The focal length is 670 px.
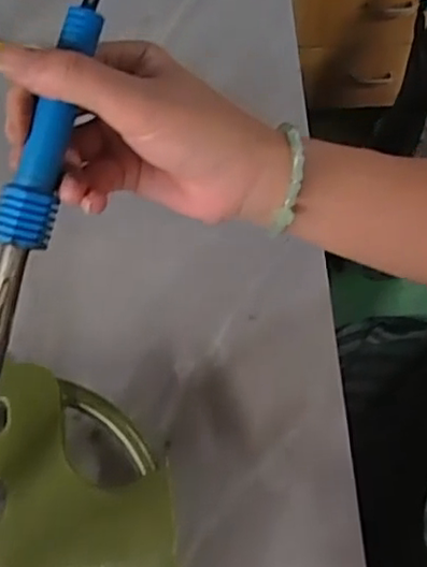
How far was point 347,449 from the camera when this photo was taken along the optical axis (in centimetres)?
40.0

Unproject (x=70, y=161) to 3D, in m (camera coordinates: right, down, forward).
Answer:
(-0.067, -0.058, 0.318)

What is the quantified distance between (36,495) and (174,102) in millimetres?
191

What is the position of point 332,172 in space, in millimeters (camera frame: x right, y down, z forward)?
(62, -57, 338)

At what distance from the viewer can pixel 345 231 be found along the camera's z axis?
359mm

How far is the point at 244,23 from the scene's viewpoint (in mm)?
544

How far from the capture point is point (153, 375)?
0.426m

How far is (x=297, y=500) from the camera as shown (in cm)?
38.9

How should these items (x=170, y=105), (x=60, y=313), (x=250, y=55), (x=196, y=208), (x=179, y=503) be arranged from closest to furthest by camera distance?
1. (x=170, y=105)
2. (x=196, y=208)
3. (x=179, y=503)
4. (x=60, y=313)
5. (x=250, y=55)

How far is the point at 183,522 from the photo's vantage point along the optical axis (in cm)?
38.3

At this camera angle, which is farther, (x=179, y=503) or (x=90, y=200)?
(x=179, y=503)

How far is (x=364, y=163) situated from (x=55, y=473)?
217 millimetres

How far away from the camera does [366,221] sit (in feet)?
1.171

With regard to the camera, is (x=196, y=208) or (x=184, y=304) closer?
(x=196, y=208)

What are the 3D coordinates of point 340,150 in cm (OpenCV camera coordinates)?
(6.8, -7.1, 34.9)

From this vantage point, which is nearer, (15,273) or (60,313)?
(15,273)

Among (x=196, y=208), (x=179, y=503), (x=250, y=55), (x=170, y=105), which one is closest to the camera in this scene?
(x=170, y=105)

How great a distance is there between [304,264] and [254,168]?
125 millimetres

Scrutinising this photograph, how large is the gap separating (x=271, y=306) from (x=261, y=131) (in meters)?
0.141

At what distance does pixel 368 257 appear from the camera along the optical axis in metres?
0.380

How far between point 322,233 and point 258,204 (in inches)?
1.84

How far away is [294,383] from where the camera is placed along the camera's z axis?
0.413 meters

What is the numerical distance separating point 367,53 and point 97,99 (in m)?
0.795
